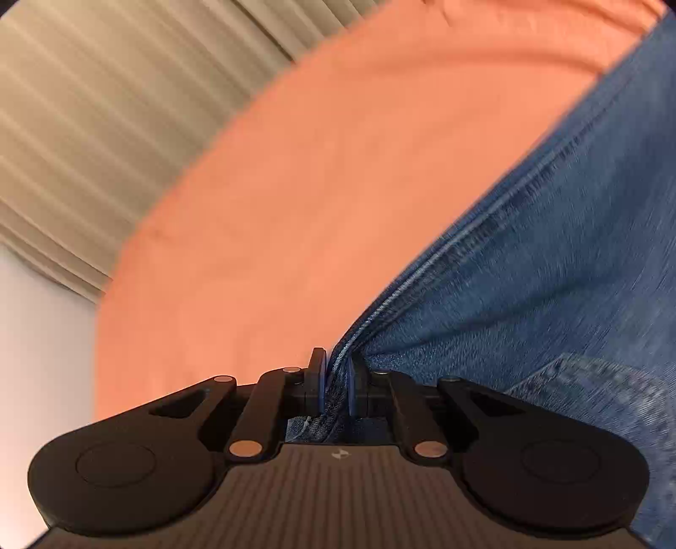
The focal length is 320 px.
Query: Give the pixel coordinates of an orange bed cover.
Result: (320,168)
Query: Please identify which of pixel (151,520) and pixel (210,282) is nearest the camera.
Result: Pixel (151,520).
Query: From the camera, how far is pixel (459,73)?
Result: Roughly 10.3 inches.
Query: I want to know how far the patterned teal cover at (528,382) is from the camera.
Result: No patterned teal cover visible.
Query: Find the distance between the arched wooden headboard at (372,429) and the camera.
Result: No arched wooden headboard in this image.
